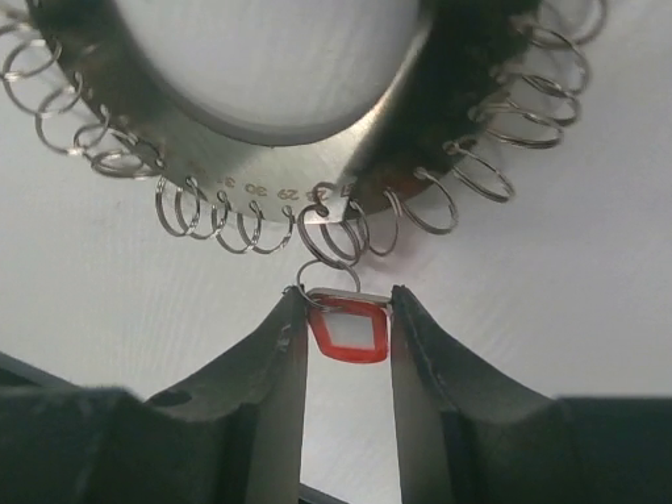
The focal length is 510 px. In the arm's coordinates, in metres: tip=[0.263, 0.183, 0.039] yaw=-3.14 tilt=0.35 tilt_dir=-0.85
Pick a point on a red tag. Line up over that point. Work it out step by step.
Red tag: pixel (349, 307)
Spot straight below the gripper: (350, 296)
Error right in the picture ≈ 0.002 m
Error up in the picture ≈ 0.007 m, after correcting for the viewing angle (in raw pixels, the point is below the landing spot)
Picture right, in the arm's axes = (cos(yaw), sin(yaw)) = (cos(-3.14), sin(-3.14)) = (-1.000, -0.002)
Picture up, in the arm's axes = (-sin(yaw), cos(yaw)) = (0.002, -1.000)
Move = error right × picture right + error up × picture up = 0.002 × (-1.000, -0.002) + 0.007 × (0.002, -1.000) = (-0.002, -0.007) m
Goal = tip + move = (0.263, 0.183) + (-0.002, -0.007) = (0.261, 0.176) m
Distance to move = √((-0.002)² + (-0.007)²) = 0.007 m
Lined up before moving (within 0.02 m)? 0.007 < 0.02, so yes
